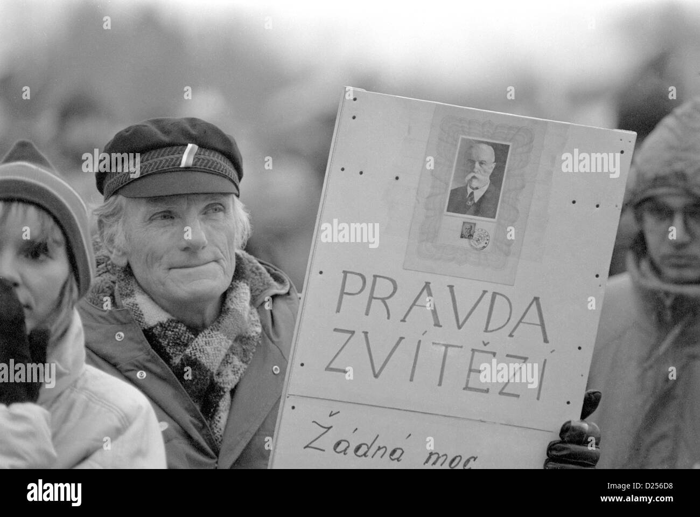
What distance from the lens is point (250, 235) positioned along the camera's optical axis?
285 cm

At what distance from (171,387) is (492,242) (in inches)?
47.6

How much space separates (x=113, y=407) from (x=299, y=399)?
24.7 inches

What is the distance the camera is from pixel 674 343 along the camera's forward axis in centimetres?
302

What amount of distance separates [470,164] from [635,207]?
0.72 m

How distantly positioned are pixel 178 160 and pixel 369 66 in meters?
0.76

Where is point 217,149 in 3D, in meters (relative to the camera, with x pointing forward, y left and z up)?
(2.80, 0.47, 0.38)

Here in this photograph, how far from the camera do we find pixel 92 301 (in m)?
2.75

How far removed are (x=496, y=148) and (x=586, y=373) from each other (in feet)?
2.77

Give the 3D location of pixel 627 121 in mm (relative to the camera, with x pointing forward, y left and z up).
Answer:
(2971, -1034, 511)

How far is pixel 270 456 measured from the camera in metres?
2.75

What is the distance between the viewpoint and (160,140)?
2752 millimetres

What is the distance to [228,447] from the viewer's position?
2.74 m

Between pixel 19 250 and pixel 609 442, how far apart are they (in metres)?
2.23

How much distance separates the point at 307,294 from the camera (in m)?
2.74

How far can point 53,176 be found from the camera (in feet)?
8.93

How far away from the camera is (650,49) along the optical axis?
2979 mm

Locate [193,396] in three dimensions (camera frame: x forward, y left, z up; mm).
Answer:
(2738, 539, -473)
